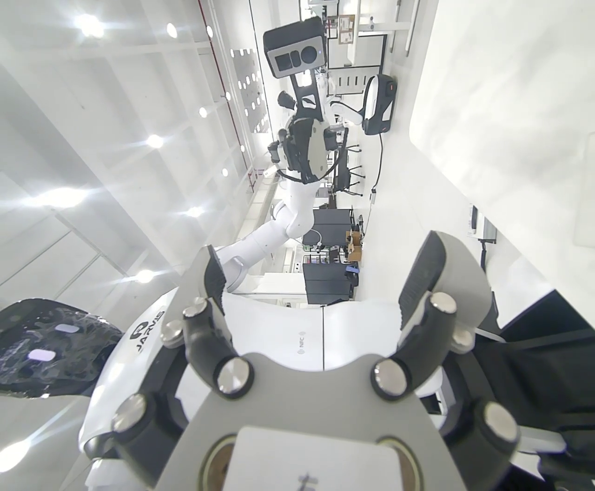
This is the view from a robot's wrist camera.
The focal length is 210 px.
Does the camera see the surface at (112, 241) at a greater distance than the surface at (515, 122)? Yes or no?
Yes
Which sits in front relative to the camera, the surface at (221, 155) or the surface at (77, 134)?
The surface at (77, 134)
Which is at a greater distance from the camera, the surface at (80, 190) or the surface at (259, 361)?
The surface at (80, 190)
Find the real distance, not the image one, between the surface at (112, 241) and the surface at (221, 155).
3.54 metres
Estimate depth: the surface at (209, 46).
5.90 metres
